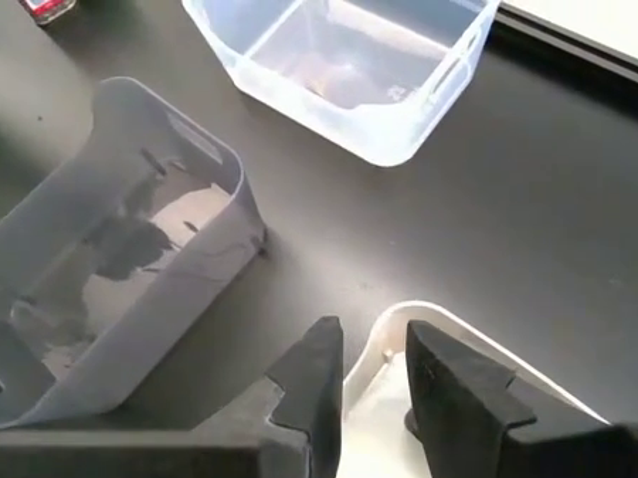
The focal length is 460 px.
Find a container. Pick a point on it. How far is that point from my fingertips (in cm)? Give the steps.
Where the fingertips would meet: at (375, 340), depth ≈ 10.9 cm
Container: at (46, 312), depth ≈ 34.7 cm
Forward = object depth − fingertip depth = 34.7 − 10.9 = 23.8 cm
Right of the fingertips ≈ -22.5 cm
Down from the fingertips ≈ 2.0 cm
Total distance = √(forward² + right² + down²) = √(23.8² + (-22.5)² + 2.0²) = 32.8 cm
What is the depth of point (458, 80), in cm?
34.4
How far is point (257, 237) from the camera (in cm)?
32.6
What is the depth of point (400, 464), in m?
0.28
